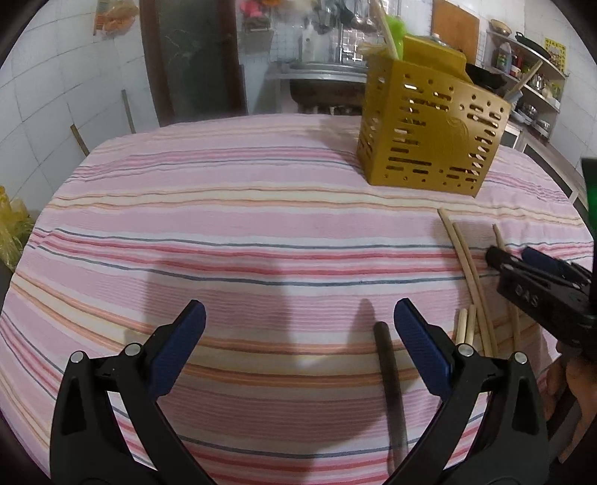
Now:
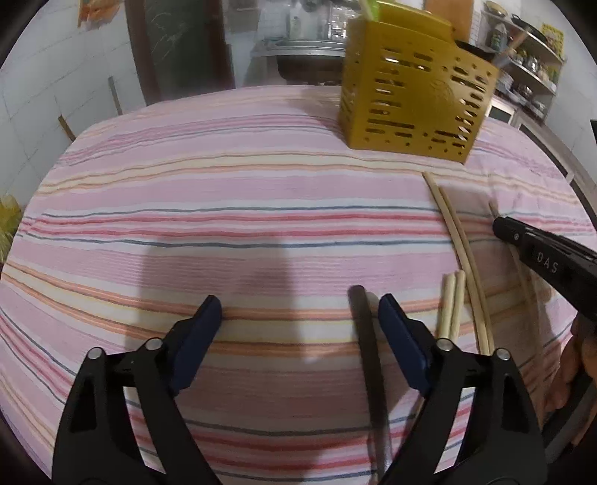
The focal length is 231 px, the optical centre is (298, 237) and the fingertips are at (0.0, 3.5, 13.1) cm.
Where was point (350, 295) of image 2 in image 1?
[375, 331]
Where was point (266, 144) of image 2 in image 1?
[291, 179]
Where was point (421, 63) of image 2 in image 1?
[440, 102]
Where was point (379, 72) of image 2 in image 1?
[401, 112]
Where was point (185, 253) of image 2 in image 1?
[210, 287]
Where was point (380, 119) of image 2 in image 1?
[400, 157]
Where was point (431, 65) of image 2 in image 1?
[449, 104]
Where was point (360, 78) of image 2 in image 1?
[382, 118]
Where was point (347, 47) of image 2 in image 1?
[367, 82]
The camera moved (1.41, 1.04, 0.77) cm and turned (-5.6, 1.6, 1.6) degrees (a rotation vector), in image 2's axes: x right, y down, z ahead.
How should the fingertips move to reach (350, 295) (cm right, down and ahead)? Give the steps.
Same point in image 1: (375, 331)
Lens distortion: too large to triangulate
Estimated depth ≈ 12.4 cm
Right of the camera ≈ 2.9 cm
Down from the camera ≈ 3.3 cm
Offset = (right, down, depth) - fingertips = (2.9, 3.3, 12.4) - (0.0, 3.5, 13.1) = (2.9, -0.2, -0.7) cm
Between the fingers? maybe
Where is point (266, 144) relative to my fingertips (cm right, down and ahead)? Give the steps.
Same point in image 1: (291, 179)
Lens distortion: too large to triangulate
Estimated depth ≈ 20.6 cm
Right of the camera ≈ -3.0 cm
Down from the camera ≈ -8.9 cm
Offset = (right, down, depth) - fingertips = (-3.0, -8.9, 20.6) - (0.0, 3.5, 13.1) = (-3.0, -12.4, 7.5) cm
Between the fingers? no
